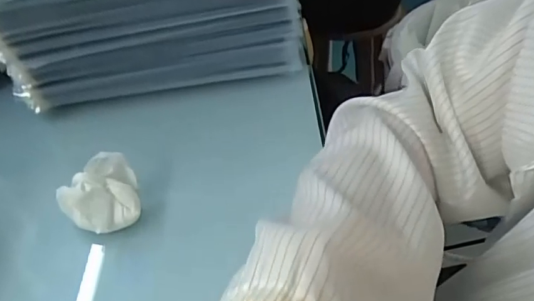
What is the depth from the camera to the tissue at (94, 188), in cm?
35.2
